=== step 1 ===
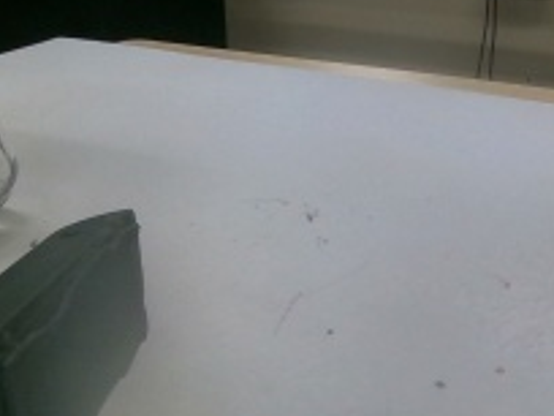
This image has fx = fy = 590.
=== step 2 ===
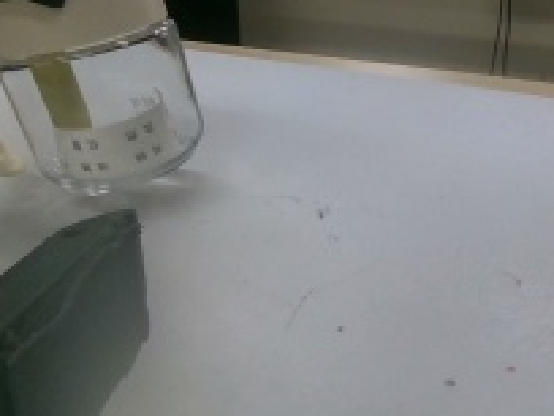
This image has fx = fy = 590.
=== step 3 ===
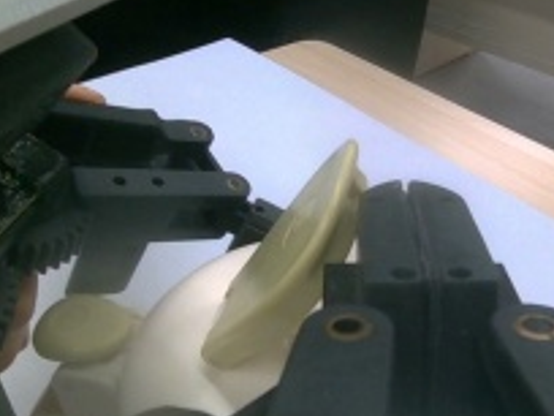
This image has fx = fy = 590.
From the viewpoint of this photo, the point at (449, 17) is 157.0 cm away.
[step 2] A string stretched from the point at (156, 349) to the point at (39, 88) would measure 12.9 cm.
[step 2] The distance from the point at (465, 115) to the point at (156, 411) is 29.3 cm.
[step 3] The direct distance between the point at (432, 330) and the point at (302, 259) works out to 3.2 cm.
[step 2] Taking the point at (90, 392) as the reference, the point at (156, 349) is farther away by 14.4 cm.
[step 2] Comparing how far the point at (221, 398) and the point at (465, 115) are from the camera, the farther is the point at (465, 115).
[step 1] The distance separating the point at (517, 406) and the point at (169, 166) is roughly 24.8 cm.
